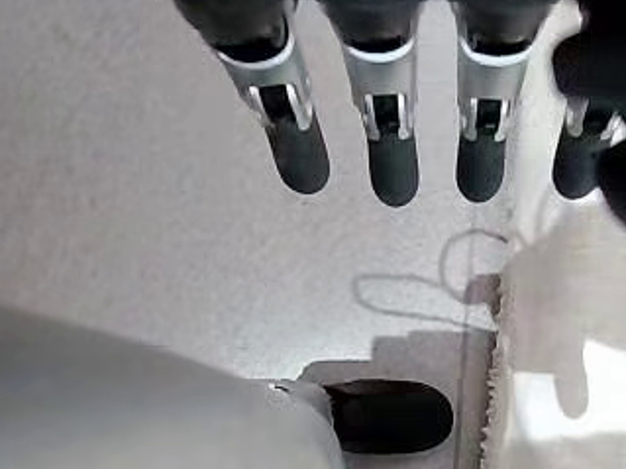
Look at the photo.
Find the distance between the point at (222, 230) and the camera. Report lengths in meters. 0.657 meters
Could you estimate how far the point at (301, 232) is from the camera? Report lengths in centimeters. 64.5 centimeters
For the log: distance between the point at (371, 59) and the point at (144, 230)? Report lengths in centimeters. 54.2 centimeters
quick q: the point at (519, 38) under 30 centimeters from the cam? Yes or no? yes
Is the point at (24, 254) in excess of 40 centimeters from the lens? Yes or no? yes
